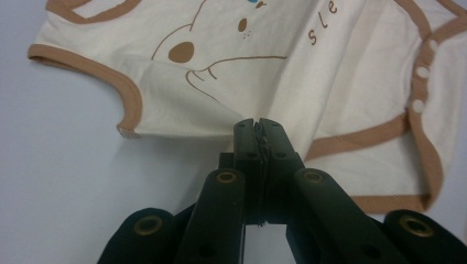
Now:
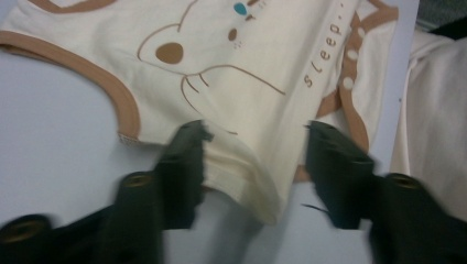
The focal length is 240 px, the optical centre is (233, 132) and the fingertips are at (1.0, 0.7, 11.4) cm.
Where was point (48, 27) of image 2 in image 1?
[74, 38]
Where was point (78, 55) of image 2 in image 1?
[98, 62]
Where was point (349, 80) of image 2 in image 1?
[419, 103]
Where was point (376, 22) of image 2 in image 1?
[451, 32]
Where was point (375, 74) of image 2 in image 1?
[449, 94]
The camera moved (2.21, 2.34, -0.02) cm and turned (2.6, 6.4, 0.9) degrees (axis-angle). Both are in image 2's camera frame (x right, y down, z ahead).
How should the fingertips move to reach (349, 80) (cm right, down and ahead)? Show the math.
In image 1: (419, 103)
Lens distortion: small
Corrected for the turn = (419, 103) rotated by (-2.6, -6.4, -0.9) degrees = (378, 113)
Parallax in y = 113 - 80 = 33 px
Pixels from centre = 113 - 132 = -19 px
Depth = (focal length * move down - pixels from centre * move ahead) / parallax = (240 * 2.34 - (-19) * (-0.02)) / 33 = (561.6 - 0.38) / 33 = 561.22 / 33 = 17.0 cm
Right of the camera = (x - centre x) * depth / focal length = (349 - 233) * 17.0 / 240 = 8.2 cm
Down from the camera = (y - centre y) * depth / focal length = (80 - 132) * 17.0 / 240 = -3.7 cm
From the fingertips = (right, down, depth) - fingertips = (8.2, -3.7, 17.0) - (1.0, 0.7, 11.4) = (7.2, -4.4, 5.6) cm
Is that point where the fingertips would close? no
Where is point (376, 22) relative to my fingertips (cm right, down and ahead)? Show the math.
In image 1: (451, 32)
Lens distortion: small
Corrected for the turn = (451, 32) rotated by (-2.6, -6.4, -0.9) degrees = (402, 50)
Parallax in y = 50 - 22 = 28 px
Pixels from centre = 50 - 132 = -82 px
Depth = (focal length * move down - pixels from centre * move ahead) / parallax = (240 * 2.34 - (-82) * (-0.02)) / 28 = (561.6 - 1.64) / 28 = 559.96 / 28 = 20.0 cm
Right of the camera ~ 12.0 cm
Down from the camera ~ -9.3 cm
From the fingertips = (right, down, depth) - fingertips = (12.0, -9.3, 20.0) - (1.0, 0.7, 11.4) = (11.0, -10.0, 8.6) cm
Is that point where the fingertips would close? no
